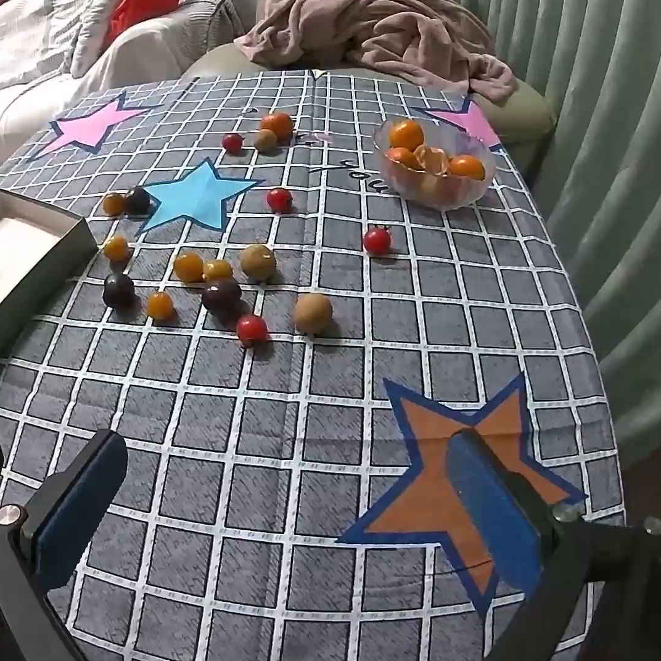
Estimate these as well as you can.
> At what distance from the camera does the tan round fruit at (x=312, y=308) appear?
Options: 65.1 cm | 39.7 cm | 106.8 cm | 24.2 cm
24.2 cm
> At what distance from the camera does the dark fruit at (x=117, y=289) appear?
Options: 54.7 cm | 26.1 cm
26.1 cm
> Could you tell me the width of the tan round fruit at (x=312, y=308)?
Options: 2.6 cm | 1.3 cm
2.6 cm
